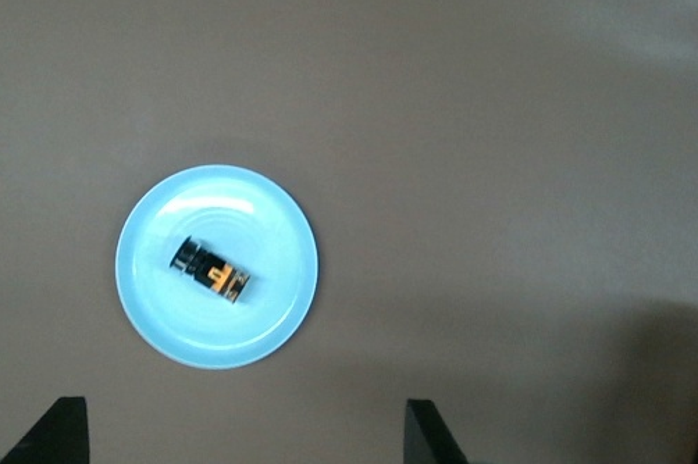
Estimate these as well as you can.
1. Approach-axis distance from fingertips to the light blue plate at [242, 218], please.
Something like 34.5 centimeters.
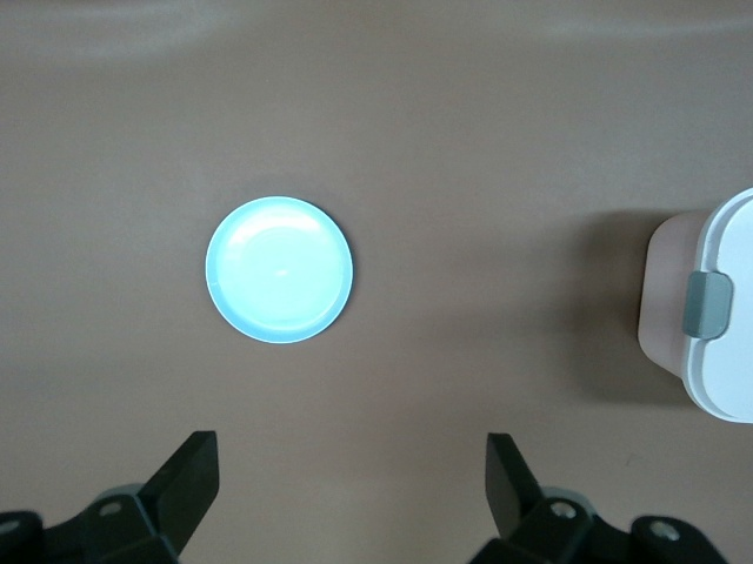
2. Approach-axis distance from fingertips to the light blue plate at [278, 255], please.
Something like 42.7 centimeters.
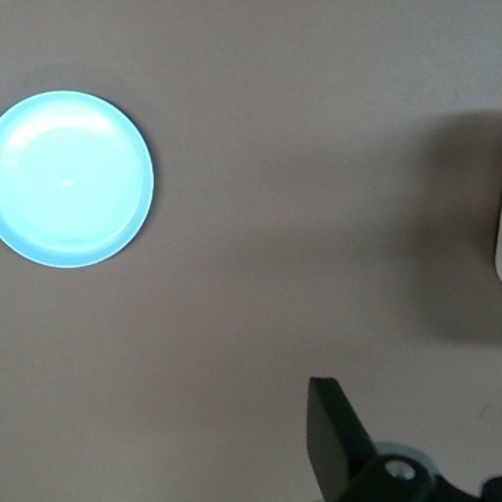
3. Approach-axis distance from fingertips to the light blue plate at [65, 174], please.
Something like 42.6 centimeters.
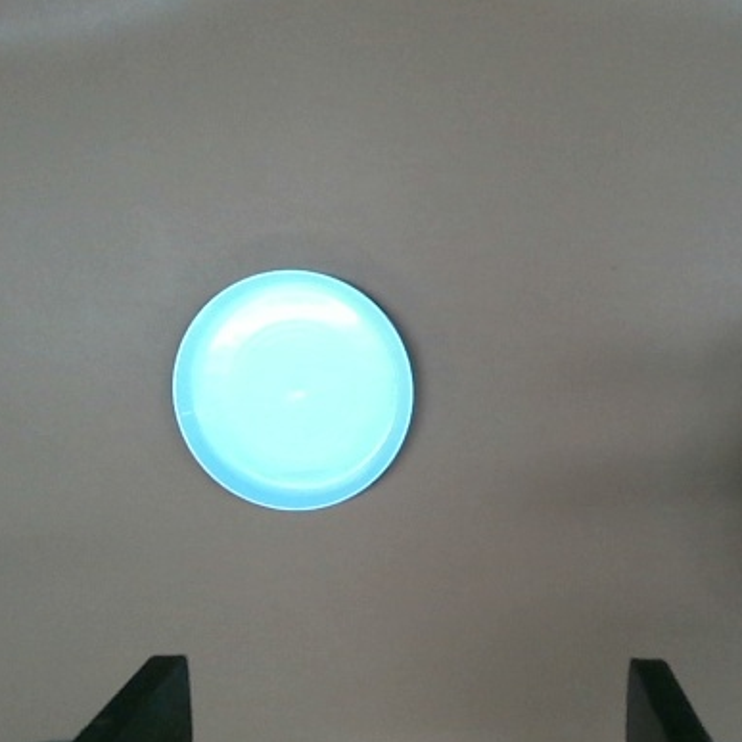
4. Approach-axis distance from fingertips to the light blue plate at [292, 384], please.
Something like 42.6 centimeters.
